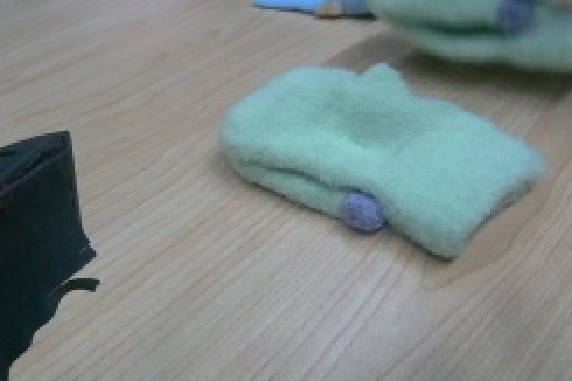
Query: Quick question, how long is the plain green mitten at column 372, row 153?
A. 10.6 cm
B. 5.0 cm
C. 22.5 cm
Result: A
